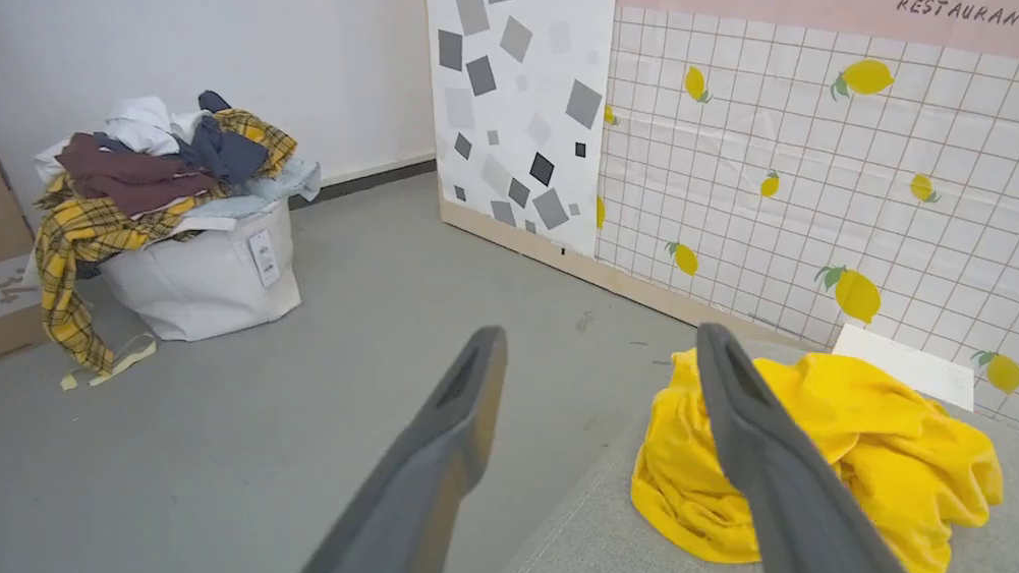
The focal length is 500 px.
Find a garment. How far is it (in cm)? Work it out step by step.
Position in the image: (137, 178)
Edge pixels: (58, 161), (186, 196)
Span in pixels = √((186 - 58)² + (196 - 161)²) = 133 px
Actual span ≈ 22.5 cm
Distance = focal length × actual span / span in pixels = 500 × 22.5 / 133 = 84.6 cm
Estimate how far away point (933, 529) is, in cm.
26.9
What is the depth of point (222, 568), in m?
0.64
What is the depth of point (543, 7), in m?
1.01
